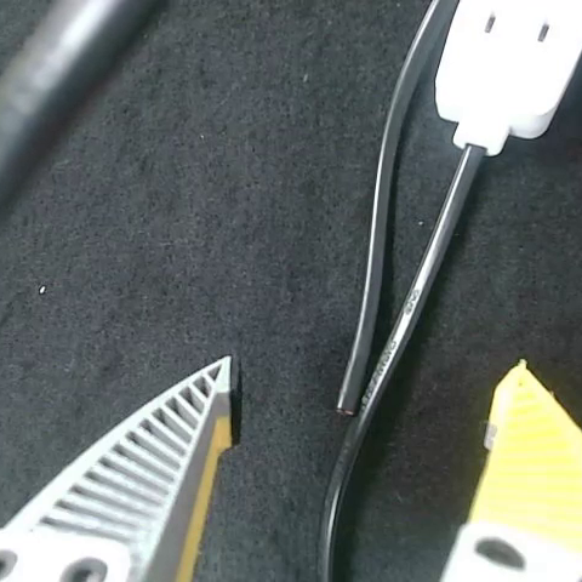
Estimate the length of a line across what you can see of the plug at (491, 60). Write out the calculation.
Physical size: about 2.8 cm
Edges: (445, 45), (566, 85)
Size in pixels = sqrt((566 - 445)^2 + (85 - 45)^2) = 127 px
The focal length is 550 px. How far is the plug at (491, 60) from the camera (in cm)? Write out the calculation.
Distance from the camera = focal length * physical size / size in pixels = 550 * 2.8 / 127 = 12.1 cm
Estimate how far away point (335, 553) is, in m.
0.134
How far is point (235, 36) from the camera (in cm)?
16.5
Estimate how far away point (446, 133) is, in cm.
14.2
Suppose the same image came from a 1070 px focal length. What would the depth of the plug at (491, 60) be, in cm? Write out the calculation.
Distance from the camera = focal length * physical size / size in pixels = 1070 * 2.8 / 127 = 23.6 cm
